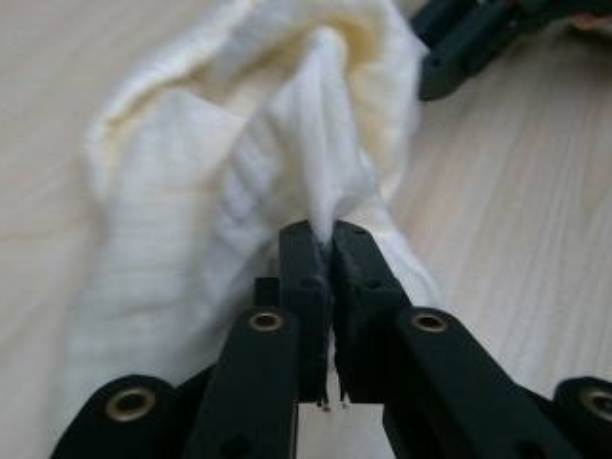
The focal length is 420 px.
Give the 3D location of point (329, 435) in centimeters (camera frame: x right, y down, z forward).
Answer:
(0.7, 6.3, 12.8)

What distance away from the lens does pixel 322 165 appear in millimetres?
115

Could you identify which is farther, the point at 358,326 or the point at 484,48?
the point at 484,48

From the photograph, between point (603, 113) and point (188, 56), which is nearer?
point (188, 56)

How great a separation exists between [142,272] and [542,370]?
0.458 ft

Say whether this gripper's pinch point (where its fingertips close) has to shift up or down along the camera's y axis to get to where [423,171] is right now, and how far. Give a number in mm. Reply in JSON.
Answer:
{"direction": "up", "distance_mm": 33}

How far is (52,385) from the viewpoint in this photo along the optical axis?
0.402 feet

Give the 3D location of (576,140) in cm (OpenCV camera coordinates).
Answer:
(12.8, -4.2, 20.2)

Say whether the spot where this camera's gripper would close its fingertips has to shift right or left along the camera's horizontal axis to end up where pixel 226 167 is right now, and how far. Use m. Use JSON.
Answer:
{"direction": "left", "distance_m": 0.032}

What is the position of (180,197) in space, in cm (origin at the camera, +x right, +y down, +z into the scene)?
(-4.6, -1.2, 15.0)

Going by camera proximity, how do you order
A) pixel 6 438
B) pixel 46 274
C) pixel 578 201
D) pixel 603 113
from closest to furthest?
1. pixel 6 438
2. pixel 46 274
3. pixel 578 201
4. pixel 603 113

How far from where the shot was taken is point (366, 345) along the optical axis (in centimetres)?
7.8

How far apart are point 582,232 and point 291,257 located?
14.7cm

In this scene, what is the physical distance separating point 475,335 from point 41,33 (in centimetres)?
23.2

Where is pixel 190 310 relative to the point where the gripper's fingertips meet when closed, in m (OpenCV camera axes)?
(-0.039, 0.017, 0.009)

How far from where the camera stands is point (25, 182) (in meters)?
0.153

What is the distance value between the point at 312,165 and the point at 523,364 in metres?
0.103

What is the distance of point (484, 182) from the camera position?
7.20 inches

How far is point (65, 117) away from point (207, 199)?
0.077 meters

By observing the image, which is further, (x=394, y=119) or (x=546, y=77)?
(x=546, y=77)

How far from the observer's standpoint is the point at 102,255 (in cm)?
13.6

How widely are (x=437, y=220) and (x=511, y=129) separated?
6.9 cm

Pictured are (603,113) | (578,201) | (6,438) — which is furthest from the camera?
(603,113)

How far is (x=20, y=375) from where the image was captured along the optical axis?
0.122 metres

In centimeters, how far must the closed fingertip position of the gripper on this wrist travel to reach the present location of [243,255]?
2.7

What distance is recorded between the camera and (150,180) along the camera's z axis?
152 mm

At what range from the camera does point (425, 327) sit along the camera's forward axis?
71mm
